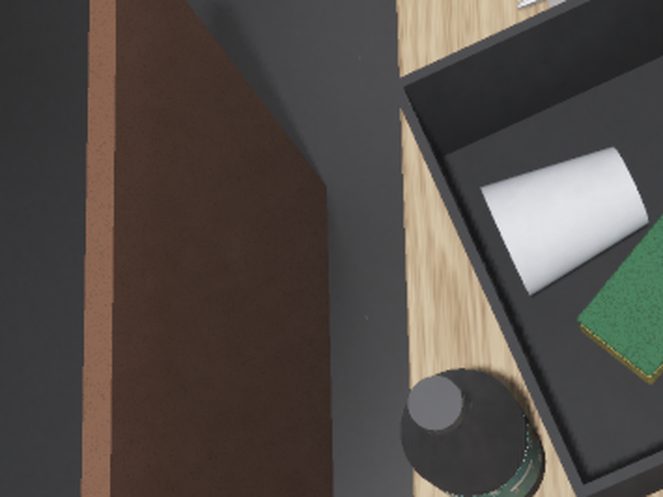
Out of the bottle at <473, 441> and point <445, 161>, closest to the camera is the bottle at <473, 441>.
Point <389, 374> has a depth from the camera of 6.0 ft.
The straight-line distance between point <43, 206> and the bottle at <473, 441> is 3.6 ft.
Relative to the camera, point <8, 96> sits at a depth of 6.5 ft.
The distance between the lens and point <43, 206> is 6.4 ft.
